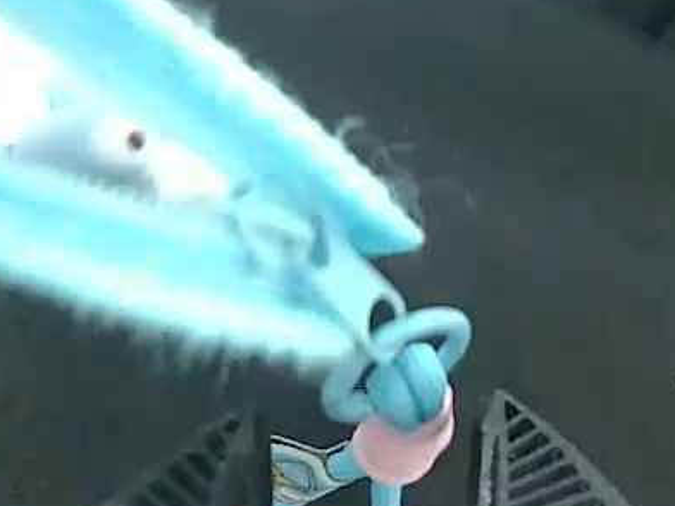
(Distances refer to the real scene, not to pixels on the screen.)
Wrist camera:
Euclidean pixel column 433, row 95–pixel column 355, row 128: 0.044 m
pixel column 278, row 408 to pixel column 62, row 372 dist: 0.066 m
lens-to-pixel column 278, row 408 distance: 0.239 m
